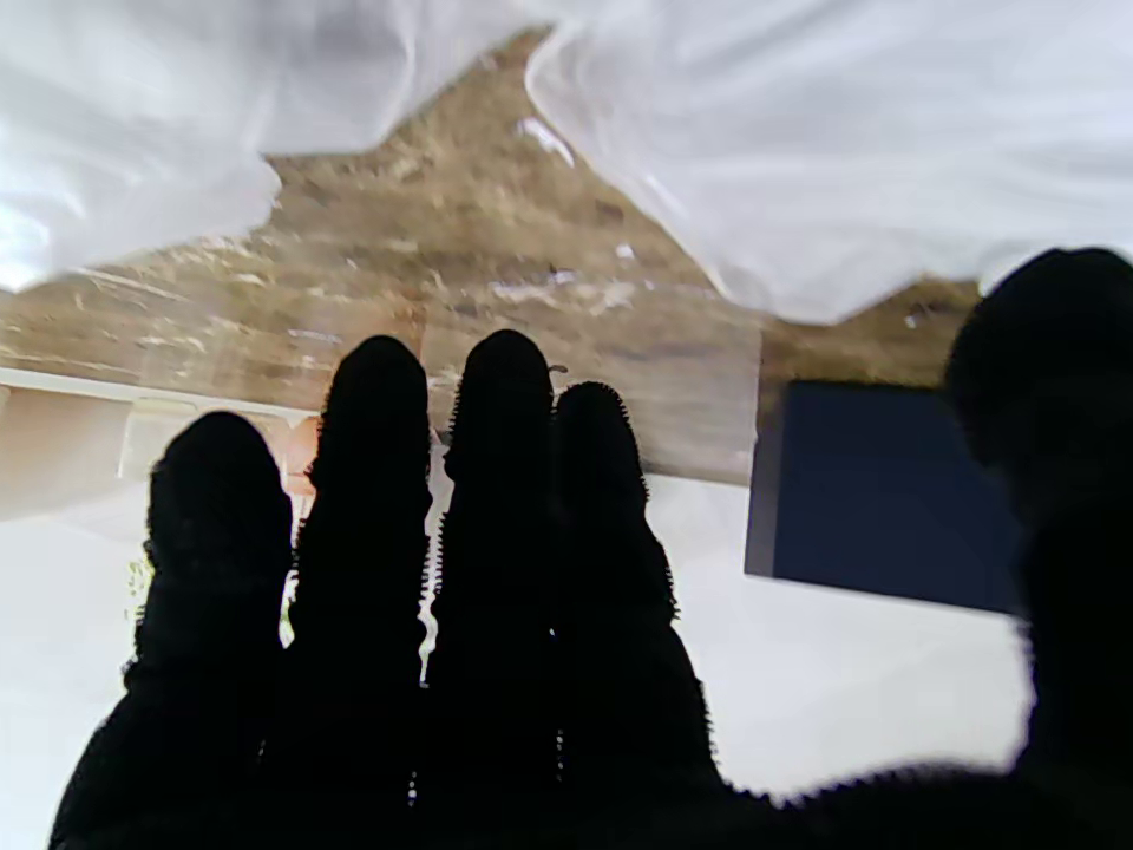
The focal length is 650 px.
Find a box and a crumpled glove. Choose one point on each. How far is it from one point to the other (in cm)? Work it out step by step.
Box: pixel (879, 495), depth ≈ 22.6 cm
Crumpled glove: pixel (866, 142), depth ≈ 11.3 cm
Offset in the image plane ≈ 10.5 cm
Depth offset = 22.6 - 11.3 = 11.3 cm
Straight-line distance = sqrt(offset in the image plane^2 + depth offset^2) = sqrt(10.5^2 + 11.3^2) = 15.4 cm
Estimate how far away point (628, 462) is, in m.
0.110
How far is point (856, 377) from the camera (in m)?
0.234
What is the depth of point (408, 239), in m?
0.179
